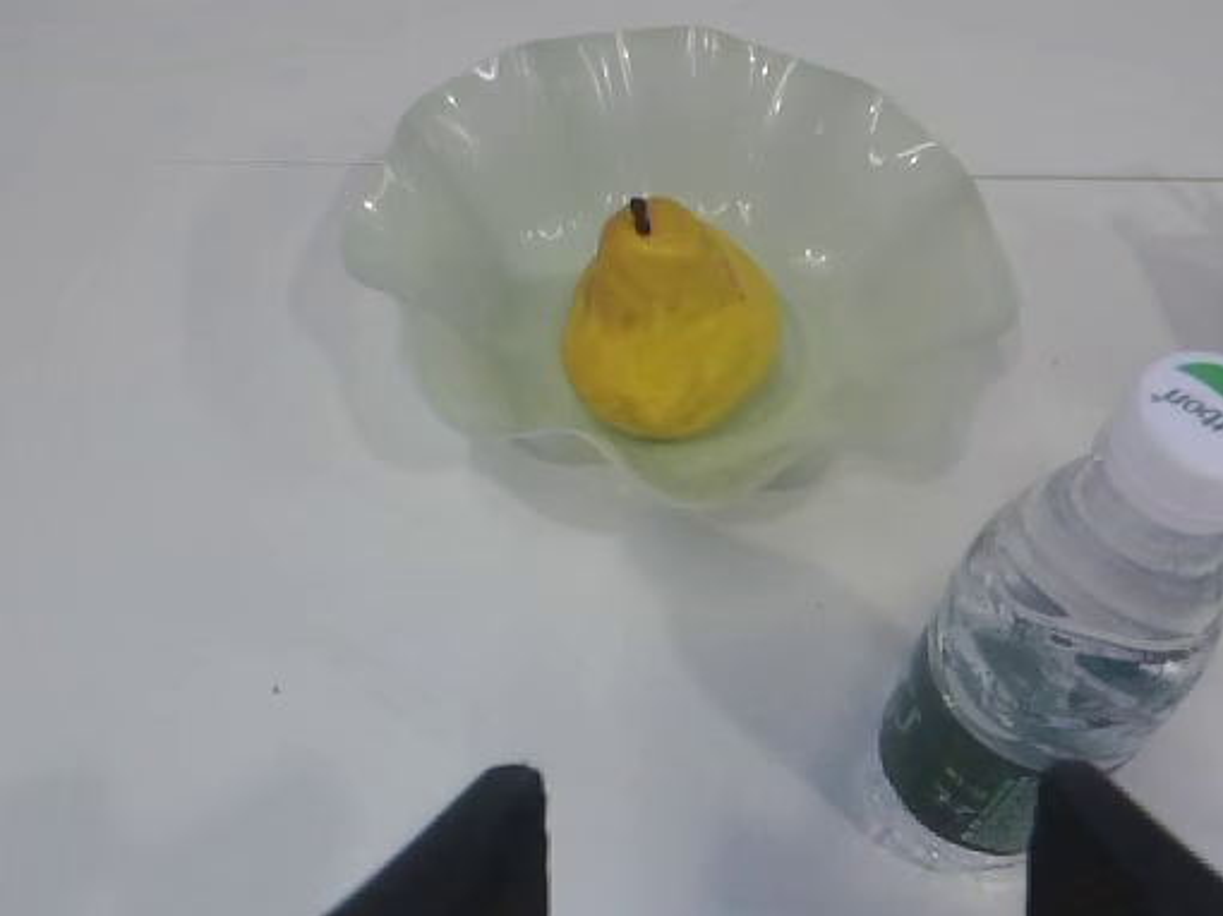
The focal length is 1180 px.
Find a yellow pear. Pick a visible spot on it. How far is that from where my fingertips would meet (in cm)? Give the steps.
Where the fingertips would meet: at (795, 884), depth: about 12.0 cm
Yellow pear: at (670, 324), depth: about 36.1 cm
Ahead = object depth - fingertip depth = 36.1 - 12.0 = 24.1 cm
Right of the fingertips: about -3.3 cm
Down from the fingertips: about -10.0 cm
Total distance = sqrt(ahead^2 + right^2 + down^2) = sqrt(24.1^2 + (-3.3)^2 + (-10.0)^2) = 26.3 cm
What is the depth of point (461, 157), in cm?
41.5
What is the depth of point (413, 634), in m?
0.358
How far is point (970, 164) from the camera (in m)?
0.522
